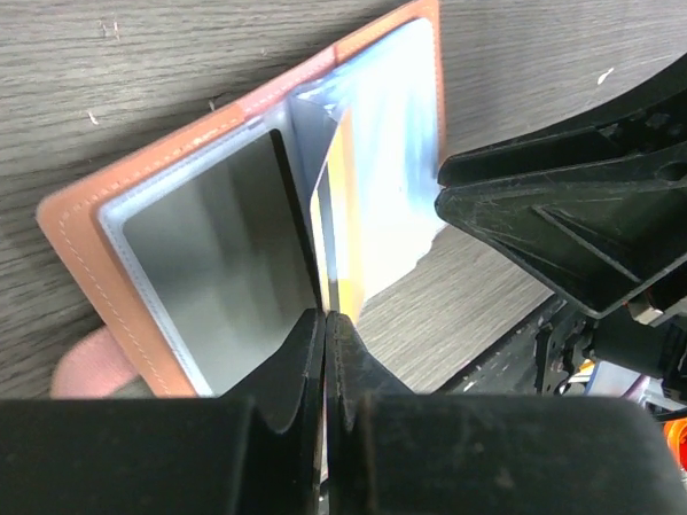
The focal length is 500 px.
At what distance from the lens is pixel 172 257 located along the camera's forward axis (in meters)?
0.136

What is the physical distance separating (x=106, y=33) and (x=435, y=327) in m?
0.205

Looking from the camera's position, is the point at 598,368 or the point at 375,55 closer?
the point at 375,55

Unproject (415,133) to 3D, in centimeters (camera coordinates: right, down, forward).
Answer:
(2.9, -4.9, 19.8)

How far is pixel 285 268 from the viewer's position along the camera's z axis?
16.8 centimetres

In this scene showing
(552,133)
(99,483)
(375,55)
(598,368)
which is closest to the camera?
(99,483)

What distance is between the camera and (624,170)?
0.173 m

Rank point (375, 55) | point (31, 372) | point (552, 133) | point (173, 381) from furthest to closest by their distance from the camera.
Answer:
point (552, 133)
point (375, 55)
point (173, 381)
point (31, 372)

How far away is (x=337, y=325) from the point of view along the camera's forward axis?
5.06 inches

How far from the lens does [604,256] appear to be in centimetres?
18.8

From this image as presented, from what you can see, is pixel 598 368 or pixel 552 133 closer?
pixel 552 133

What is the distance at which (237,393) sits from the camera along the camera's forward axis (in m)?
0.084

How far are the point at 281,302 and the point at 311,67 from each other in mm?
78

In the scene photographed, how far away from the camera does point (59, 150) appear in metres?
0.120

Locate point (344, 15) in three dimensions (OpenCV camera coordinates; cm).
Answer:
(0.0, -8.5, 17.4)

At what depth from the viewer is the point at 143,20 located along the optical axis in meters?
0.127

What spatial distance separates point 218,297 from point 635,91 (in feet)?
0.585

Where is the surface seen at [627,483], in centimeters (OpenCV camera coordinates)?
(1.8, 1.4, 3.1)

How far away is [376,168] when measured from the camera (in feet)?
0.607

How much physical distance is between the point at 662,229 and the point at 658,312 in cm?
3.5

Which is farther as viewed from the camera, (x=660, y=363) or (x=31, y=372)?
(x=660, y=363)

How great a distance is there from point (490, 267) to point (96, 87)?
23.4cm

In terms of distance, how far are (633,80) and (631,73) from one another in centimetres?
1.1
